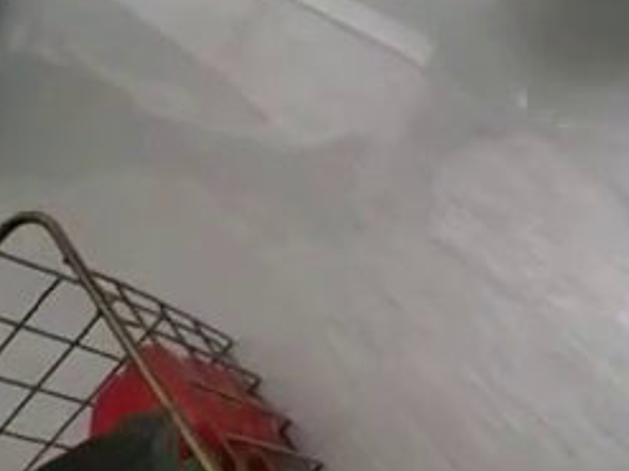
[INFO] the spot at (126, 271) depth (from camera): 0.455 m
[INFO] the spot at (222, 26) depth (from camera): 0.465 m
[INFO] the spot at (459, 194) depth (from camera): 0.366 m
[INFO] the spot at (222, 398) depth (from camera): 0.356 m
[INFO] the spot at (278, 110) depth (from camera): 0.429 m
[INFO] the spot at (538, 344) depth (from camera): 0.331 m
